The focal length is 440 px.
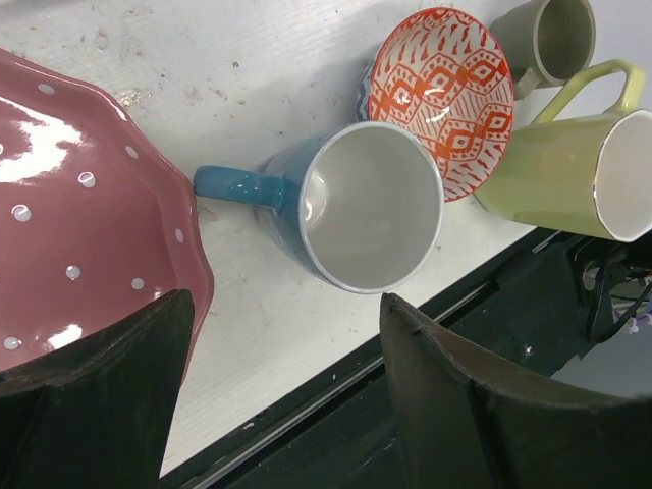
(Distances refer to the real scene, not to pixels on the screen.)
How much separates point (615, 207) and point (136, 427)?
0.335 metres

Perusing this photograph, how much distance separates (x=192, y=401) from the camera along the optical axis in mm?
290

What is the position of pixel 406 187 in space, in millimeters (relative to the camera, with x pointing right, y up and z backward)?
(43, 30, -240)

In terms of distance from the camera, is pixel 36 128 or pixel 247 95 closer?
pixel 36 128

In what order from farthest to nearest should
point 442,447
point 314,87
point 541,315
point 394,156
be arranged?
point 541,315
point 314,87
point 394,156
point 442,447

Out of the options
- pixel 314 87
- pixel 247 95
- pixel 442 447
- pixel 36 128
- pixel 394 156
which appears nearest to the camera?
pixel 442 447

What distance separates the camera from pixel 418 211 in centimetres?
23.7

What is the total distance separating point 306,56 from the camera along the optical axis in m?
0.292

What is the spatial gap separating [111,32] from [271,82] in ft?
0.316

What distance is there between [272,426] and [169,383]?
0.739 ft

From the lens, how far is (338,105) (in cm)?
30.8

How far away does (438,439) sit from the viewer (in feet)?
0.283

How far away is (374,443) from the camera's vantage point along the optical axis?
36.9 cm

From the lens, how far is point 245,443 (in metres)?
0.315

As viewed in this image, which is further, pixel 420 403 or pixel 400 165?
pixel 400 165

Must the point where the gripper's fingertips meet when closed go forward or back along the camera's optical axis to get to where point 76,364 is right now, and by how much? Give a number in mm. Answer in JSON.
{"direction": "back", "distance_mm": 68}

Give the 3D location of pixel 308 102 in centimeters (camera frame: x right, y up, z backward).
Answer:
(-1.2, 9.6, -29.7)

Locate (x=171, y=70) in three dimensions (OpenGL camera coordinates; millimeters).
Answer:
(-91, 102, -253)

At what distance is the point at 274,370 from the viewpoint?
31.6 cm

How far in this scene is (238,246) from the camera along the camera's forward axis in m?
0.289

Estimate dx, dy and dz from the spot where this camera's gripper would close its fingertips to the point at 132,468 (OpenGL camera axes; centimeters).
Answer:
(-2.9, -3.1, 5.3)

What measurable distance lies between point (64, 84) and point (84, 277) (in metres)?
0.086

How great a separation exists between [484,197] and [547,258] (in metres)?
0.129

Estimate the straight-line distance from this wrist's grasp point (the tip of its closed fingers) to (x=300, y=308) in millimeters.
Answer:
172

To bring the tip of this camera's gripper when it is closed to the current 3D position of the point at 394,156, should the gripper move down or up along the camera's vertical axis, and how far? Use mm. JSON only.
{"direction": "up", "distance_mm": 64}

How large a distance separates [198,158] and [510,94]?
0.698 ft
